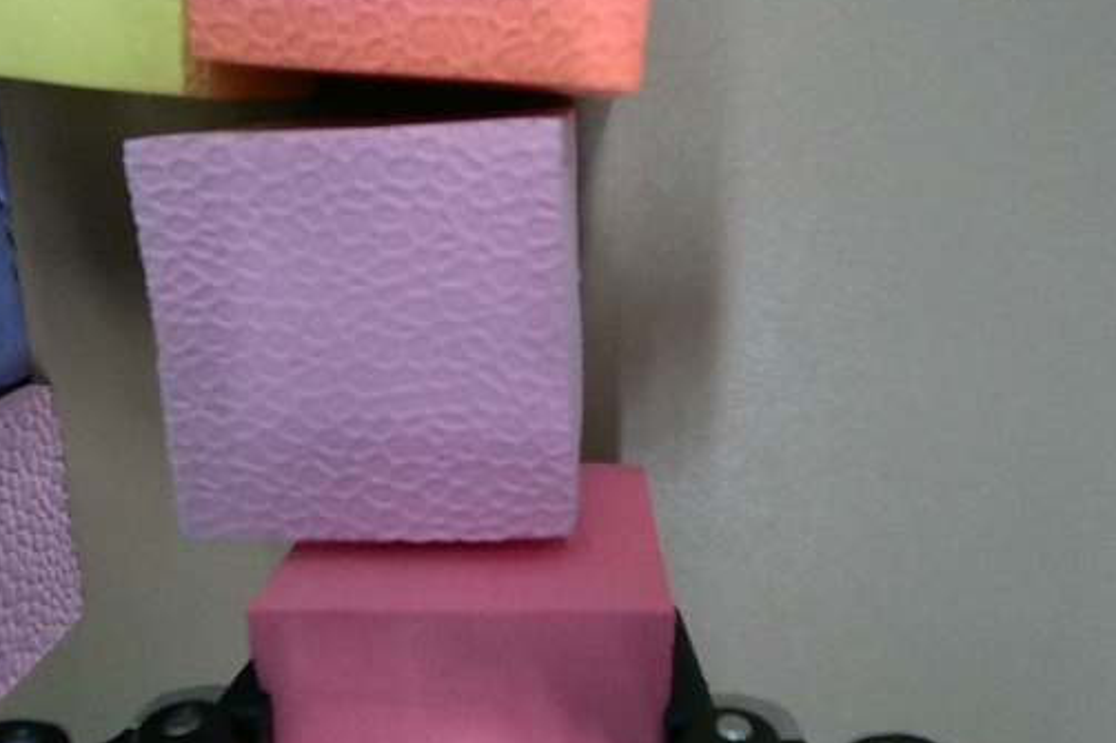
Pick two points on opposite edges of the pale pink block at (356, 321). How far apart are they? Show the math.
Actual size ≈ 6.0 cm
Edges: (347, 127), (368, 539)
Size in the image = √((368 - 347)² + (539 - 127)²) = 413 px
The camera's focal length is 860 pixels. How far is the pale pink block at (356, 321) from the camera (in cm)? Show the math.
Depth = focal length × actual size / size in the image = 860 × 6.0 / 413 = 12.5 cm
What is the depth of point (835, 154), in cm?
17.0
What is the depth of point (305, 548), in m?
0.136
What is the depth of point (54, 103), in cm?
17.4
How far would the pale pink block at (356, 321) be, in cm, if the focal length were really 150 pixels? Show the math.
Depth = focal length × actual size / size in the image = 150 × 6.0 / 413 = 2.2 cm
